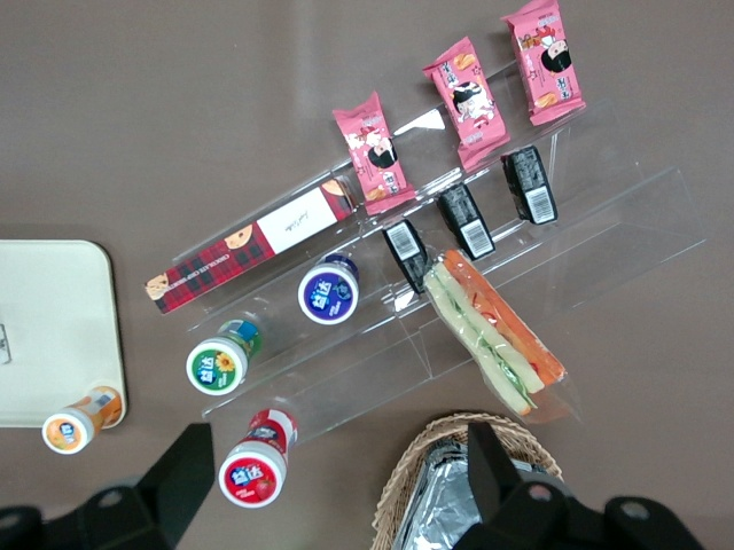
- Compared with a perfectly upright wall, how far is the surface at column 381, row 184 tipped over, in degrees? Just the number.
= 83
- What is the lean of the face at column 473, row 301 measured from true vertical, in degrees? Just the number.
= 47
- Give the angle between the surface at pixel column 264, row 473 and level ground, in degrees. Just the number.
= 5
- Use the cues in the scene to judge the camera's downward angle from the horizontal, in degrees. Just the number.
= 79
